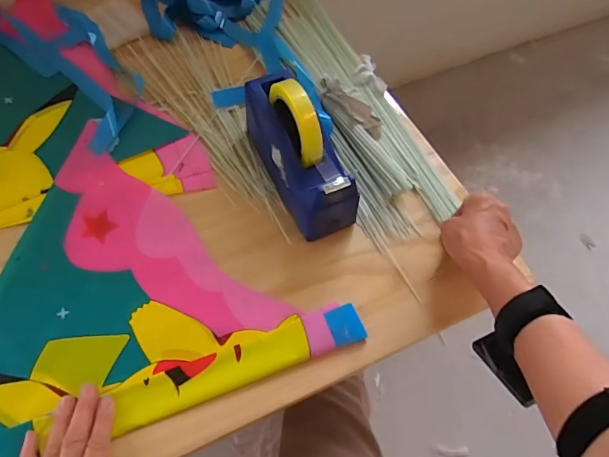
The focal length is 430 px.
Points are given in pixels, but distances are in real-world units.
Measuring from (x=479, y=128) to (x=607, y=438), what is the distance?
115.3 centimetres

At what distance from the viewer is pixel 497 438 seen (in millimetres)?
864

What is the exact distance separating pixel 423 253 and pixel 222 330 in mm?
258

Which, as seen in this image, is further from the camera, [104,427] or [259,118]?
[259,118]

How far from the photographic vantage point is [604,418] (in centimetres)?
28.6

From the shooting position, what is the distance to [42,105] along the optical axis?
2.031 feet

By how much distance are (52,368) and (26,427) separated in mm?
57

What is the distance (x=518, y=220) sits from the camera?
113.0 centimetres

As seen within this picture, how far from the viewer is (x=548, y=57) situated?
1513mm

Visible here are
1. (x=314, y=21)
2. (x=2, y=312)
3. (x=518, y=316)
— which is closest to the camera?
(x=518, y=316)

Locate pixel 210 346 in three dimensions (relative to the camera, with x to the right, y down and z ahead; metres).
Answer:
(-0.105, 0.130, 0.467)

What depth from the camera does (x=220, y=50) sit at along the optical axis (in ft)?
2.266

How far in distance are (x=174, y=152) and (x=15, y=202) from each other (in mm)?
214

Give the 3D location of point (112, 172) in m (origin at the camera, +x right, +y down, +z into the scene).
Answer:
(-0.260, -0.075, 0.564)

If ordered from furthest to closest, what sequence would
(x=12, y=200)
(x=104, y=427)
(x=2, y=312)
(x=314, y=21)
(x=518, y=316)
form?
(x=314, y=21), (x=12, y=200), (x=2, y=312), (x=104, y=427), (x=518, y=316)

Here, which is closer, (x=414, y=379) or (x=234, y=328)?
(x=234, y=328)

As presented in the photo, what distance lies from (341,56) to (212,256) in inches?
15.46

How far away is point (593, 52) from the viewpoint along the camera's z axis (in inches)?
56.76

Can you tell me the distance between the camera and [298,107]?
47.3 cm

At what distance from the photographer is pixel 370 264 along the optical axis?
1.724 feet

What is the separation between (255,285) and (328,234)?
4.35 inches

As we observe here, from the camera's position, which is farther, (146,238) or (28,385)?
(146,238)

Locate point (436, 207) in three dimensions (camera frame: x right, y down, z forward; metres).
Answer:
(0.171, -0.027, 0.564)
